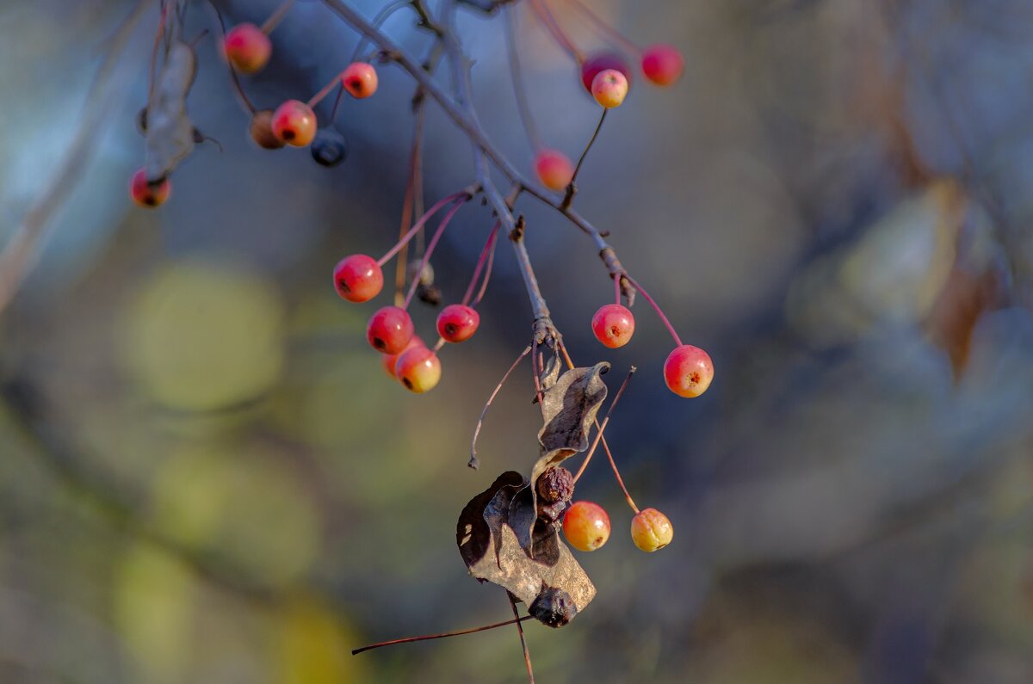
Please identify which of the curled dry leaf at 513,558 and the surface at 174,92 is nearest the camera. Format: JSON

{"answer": "curled dry leaf at 513,558"}

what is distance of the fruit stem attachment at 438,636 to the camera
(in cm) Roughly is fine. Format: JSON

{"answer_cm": 15}

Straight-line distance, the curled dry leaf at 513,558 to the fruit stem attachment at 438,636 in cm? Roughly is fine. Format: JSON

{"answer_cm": 2}

